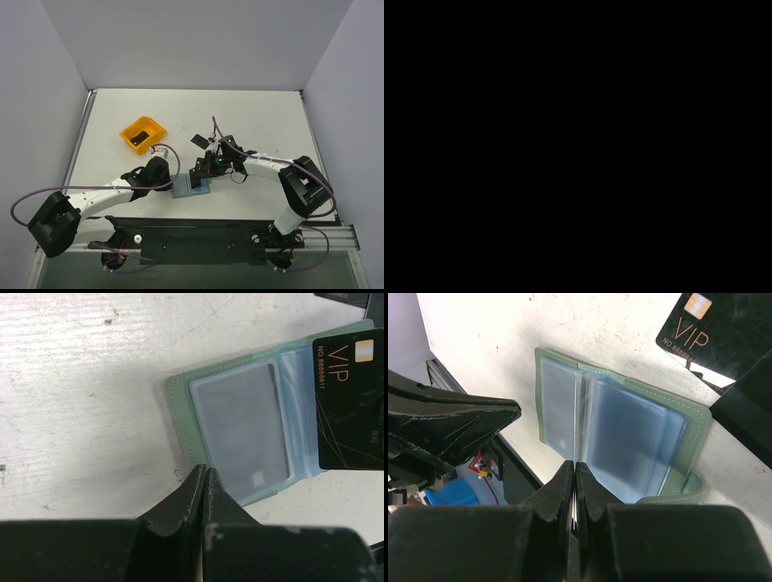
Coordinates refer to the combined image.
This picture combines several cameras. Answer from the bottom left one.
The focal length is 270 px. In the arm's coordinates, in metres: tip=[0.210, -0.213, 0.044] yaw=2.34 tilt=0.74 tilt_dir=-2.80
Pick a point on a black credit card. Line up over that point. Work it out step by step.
Black credit card: at (364, 404)
Where the gripper would land: (191, 458)
Gap right in the picture ≈ 0.089 m
Gap up in the picture ≈ 0.037 m
Picture right, in the arm's axes = (cos(yaw), sin(yaw)) = (cos(2.34), sin(2.34)) = (-0.696, 0.718)
Picture up, in the arm's axes = (-sin(yaw), cos(yaw)) = (-0.718, -0.696)
Move = gap right × picture right + gap up × picture up = 0.089 × (-0.696, 0.718) + 0.037 × (-0.718, -0.696) = (-0.089, 0.038) m
New position = tip + move = (0.210, -0.213) + (-0.089, 0.038) = (0.121, -0.175) m
Length of the move = √((-0.089)² + 0.038²) = 0.097 m
Lined up before the move (within 0.02 m)? 0.097 ≥ 0.02, so no
